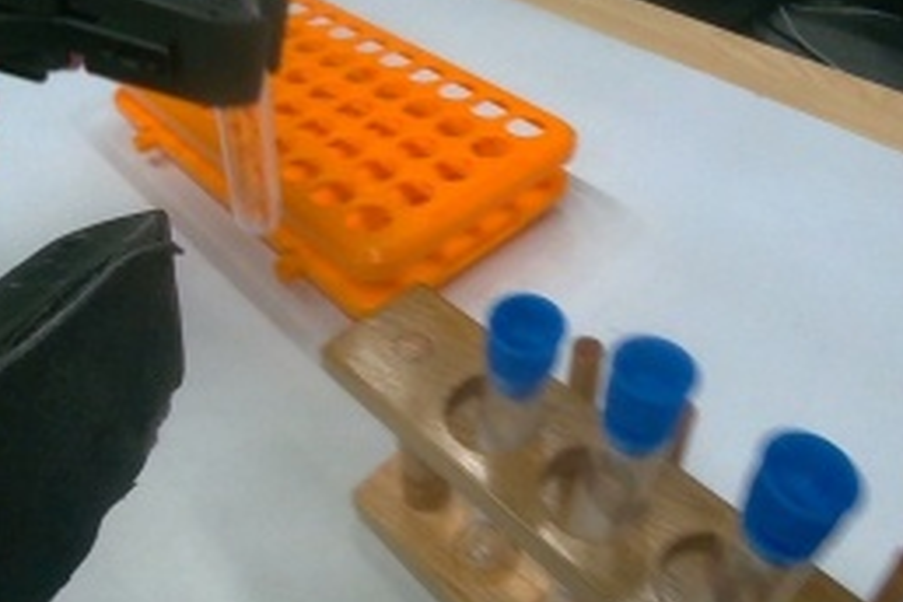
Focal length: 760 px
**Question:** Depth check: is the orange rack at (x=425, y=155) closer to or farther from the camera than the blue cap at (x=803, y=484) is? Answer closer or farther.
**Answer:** farther

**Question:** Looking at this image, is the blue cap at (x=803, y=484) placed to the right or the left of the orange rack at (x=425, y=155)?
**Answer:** right

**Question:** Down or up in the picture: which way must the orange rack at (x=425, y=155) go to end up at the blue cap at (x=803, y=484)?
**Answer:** down

